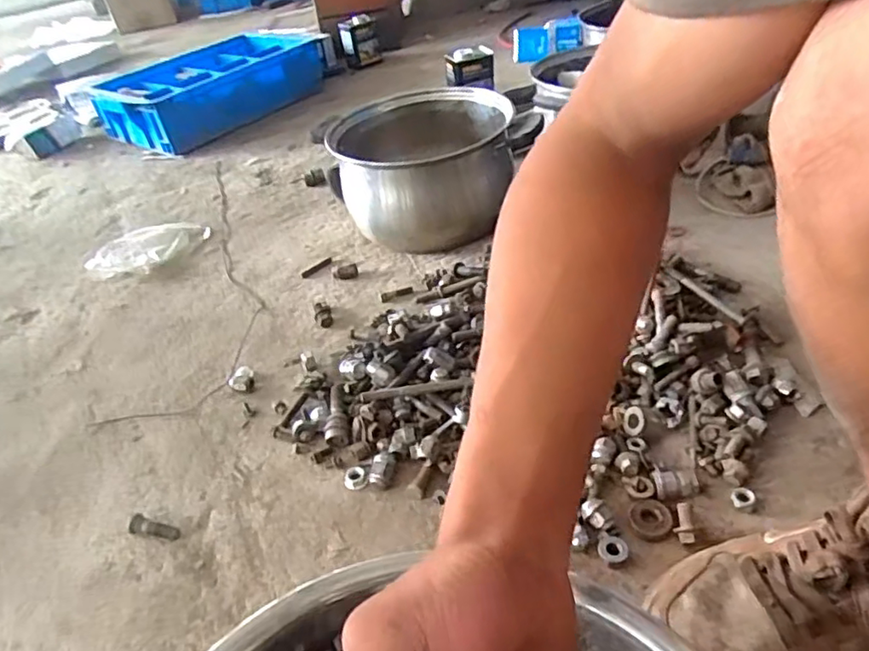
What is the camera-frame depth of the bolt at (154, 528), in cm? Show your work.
Edge pixels: (129, 522), (181, 535)
Physical size parallel to the image plane: about 5.0 cm
Size in pixels = sqrt((181 - 129)^2 + (535 - 522)^2) = 54 px
Focal length: about 600 px
Depth = focal length * physical size / size in pixels = 600 * 5.0 / 54 = 55.6 cm
